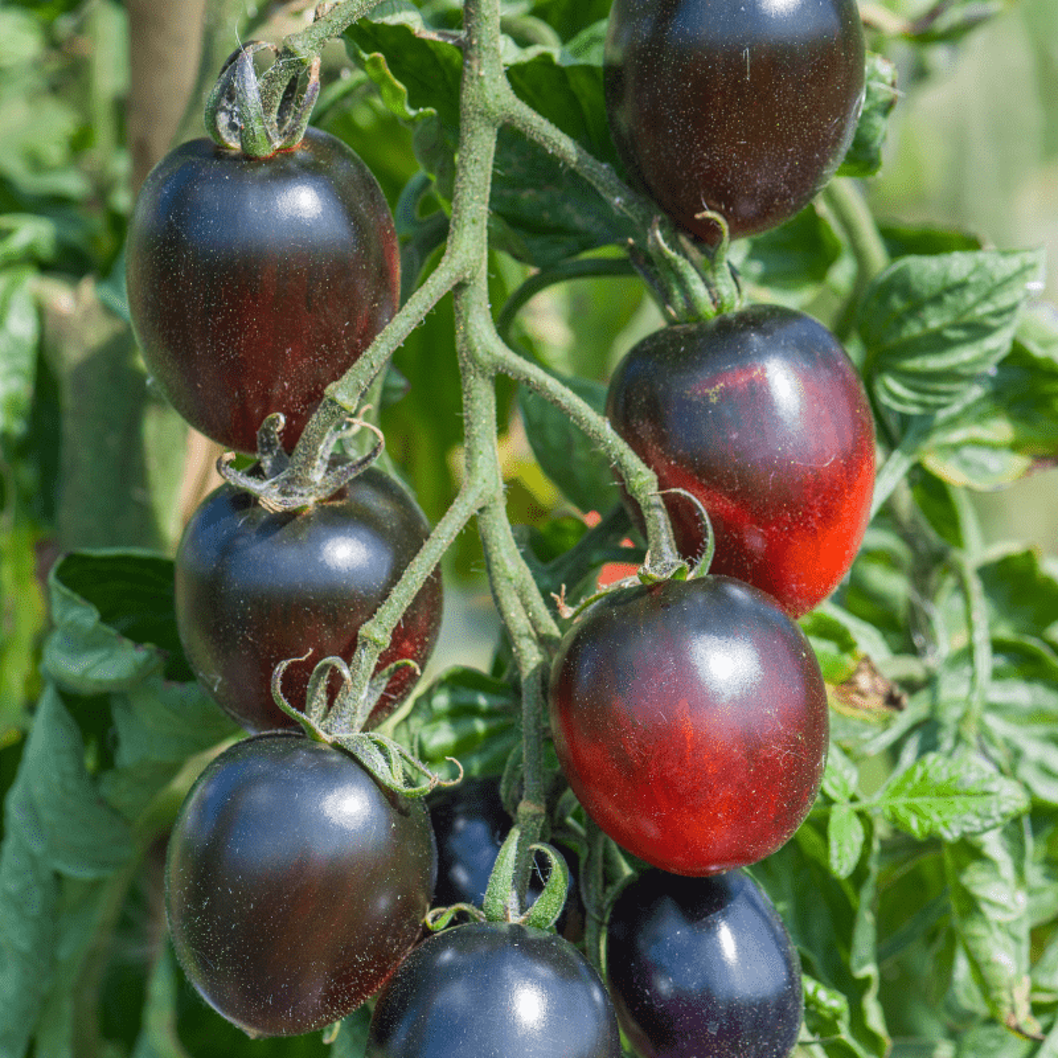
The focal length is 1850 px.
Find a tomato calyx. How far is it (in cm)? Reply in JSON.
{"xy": [351, 732], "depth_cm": 25.3}
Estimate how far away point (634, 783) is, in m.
0.246
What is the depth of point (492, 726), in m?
0.301
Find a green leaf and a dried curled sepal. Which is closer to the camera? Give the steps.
Green leaf: pixel (521, 165), depth: about 31.3 cm
Dried curled sepal: pixel (294, 475), depth: about 26.2 cm
Comparison: 26.2 < 31.3
Closer: dried curled sepal
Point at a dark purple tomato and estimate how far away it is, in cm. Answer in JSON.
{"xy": [259, 279], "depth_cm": 25.8}
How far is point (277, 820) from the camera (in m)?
0.244
